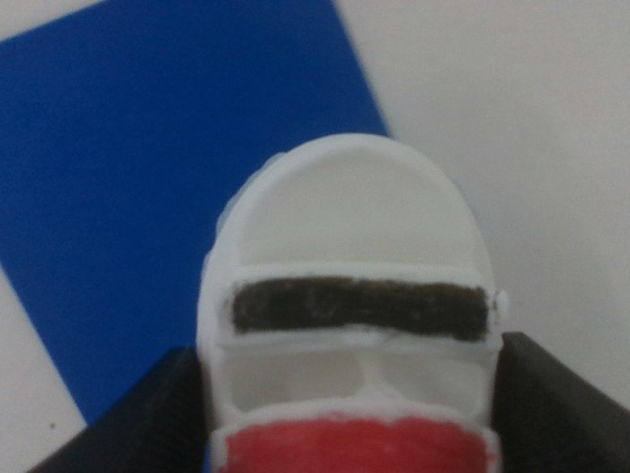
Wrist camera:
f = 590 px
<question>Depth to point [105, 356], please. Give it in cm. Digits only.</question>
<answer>15.3</answer>
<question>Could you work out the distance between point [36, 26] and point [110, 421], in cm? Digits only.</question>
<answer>10.0</answer>
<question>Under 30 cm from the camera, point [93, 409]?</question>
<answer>yes</answer>
